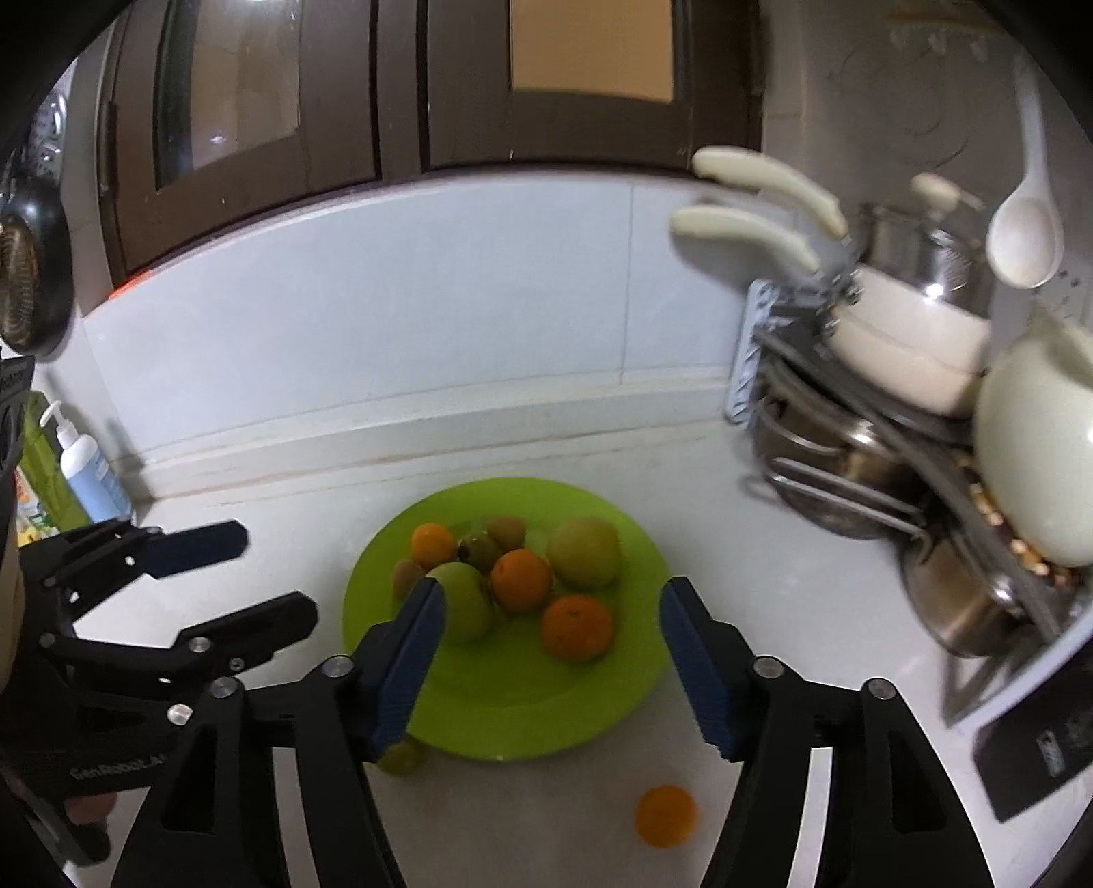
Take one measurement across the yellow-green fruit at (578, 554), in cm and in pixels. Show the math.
Real size ≈ 4.9 cm
Opposite edges: (546, 554), (621, 554)
Size in the image = 621 − 546 = 75 px
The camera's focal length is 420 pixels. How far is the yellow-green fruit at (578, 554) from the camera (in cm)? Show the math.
Depth = focal length × real size / size in the image = 420 × 4.9 / 75 = 27.4 cm
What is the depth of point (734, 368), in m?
0.398
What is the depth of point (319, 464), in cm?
38.6
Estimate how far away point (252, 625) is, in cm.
9.8
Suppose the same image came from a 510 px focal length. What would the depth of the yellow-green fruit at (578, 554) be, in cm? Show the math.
Depth = focal length × real size / size in the image = 510 × 4.9 / 75 = 33.3 cm
